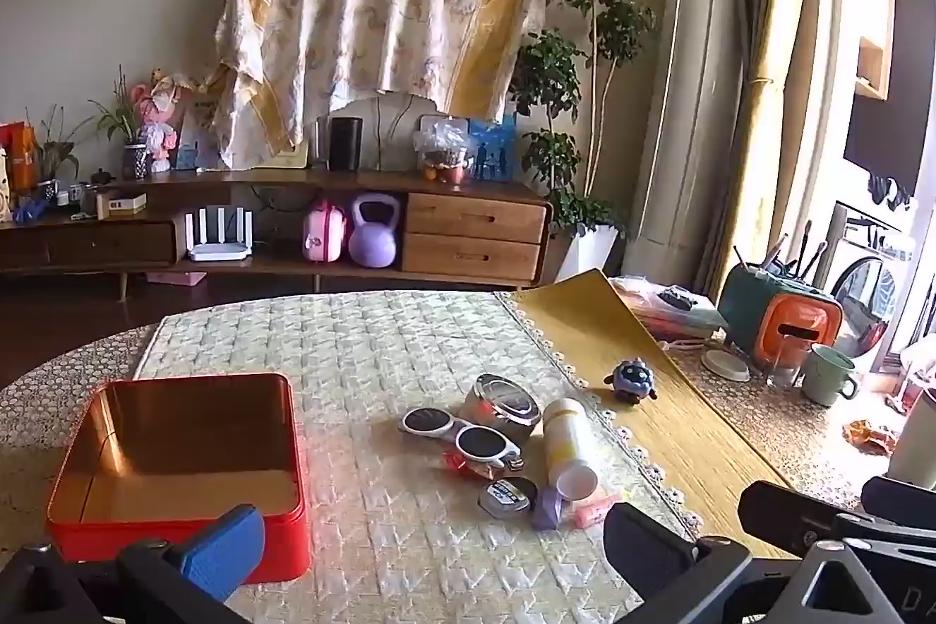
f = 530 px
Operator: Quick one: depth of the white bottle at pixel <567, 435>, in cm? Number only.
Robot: 45.8
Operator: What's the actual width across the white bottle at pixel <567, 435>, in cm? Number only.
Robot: 4.3
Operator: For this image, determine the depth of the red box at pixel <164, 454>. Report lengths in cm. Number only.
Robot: 43.7
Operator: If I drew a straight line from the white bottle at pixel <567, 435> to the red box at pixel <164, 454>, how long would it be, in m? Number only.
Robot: 0.366
